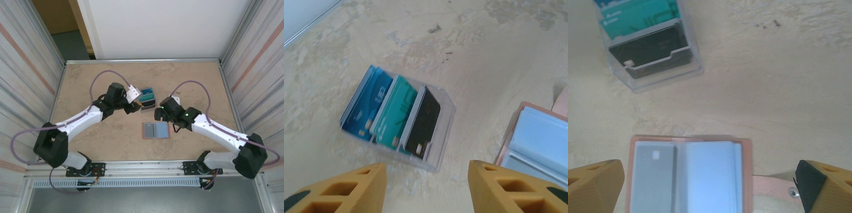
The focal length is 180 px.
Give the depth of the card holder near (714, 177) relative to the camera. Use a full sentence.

Seen from the camera, the card holder near (714, 177) lies at a depth of 206 millimetres.

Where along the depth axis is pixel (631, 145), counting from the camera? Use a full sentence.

The depth of pixel (631, 145) is 240 millimetres.

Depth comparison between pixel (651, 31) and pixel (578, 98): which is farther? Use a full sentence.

Between pixel (578, 98) and pixel (651, 31), the one that lies farther from the camera is pixel (578, 98).

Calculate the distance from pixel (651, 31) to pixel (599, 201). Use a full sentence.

The 3D distance between pixel (651, 31) and pixel (599, 201) comes to 176 millimetres.

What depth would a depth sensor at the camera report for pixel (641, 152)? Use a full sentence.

Judging by eye, pixel (641, 152) is 228 millimetres from the camera.

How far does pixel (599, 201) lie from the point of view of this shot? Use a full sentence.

From where the picture was taken, pixel (599, 201) is about 76 millimetres away.

